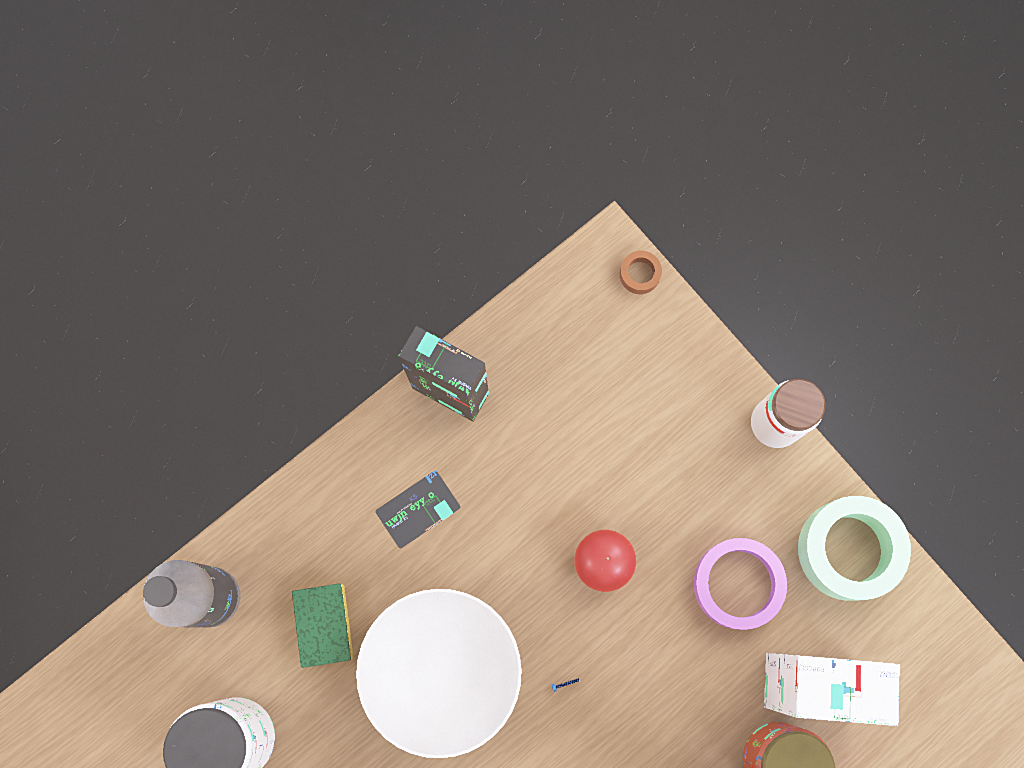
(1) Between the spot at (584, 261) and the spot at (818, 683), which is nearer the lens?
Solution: spot at (818, 683)
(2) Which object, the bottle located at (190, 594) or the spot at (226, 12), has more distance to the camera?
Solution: spot at (226, 12)
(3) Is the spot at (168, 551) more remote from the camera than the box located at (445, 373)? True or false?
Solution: True
